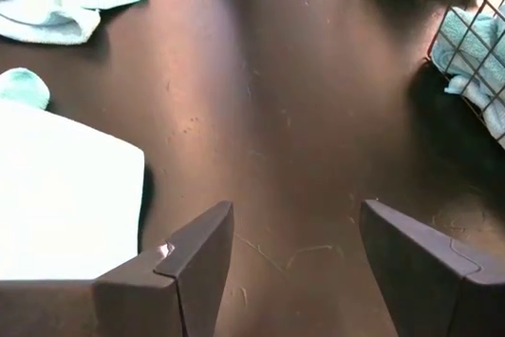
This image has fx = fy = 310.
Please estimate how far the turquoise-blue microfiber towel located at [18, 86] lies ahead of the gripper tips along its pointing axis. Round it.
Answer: 7 inches
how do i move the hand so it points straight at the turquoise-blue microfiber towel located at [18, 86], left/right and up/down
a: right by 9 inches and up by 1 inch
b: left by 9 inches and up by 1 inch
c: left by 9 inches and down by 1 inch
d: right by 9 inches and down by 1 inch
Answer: b
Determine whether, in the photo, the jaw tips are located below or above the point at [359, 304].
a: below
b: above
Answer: b
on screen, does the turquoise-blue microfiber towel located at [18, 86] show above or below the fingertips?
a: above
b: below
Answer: a
